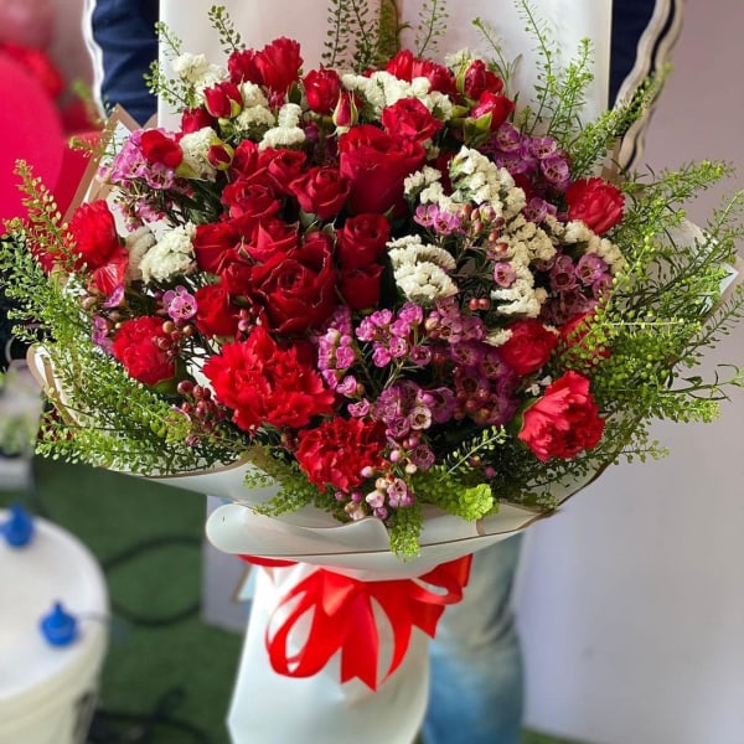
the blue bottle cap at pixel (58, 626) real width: 36 mm.
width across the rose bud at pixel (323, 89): 29 mm.
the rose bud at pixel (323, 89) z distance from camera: 874 mm.
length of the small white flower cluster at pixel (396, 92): 72 mm.
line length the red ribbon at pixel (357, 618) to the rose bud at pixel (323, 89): 402 mm.
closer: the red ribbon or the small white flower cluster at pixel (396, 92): The small white flower cluster.
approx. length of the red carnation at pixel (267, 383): 77 mm.
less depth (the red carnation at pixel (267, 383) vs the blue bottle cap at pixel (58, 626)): The red carnation.
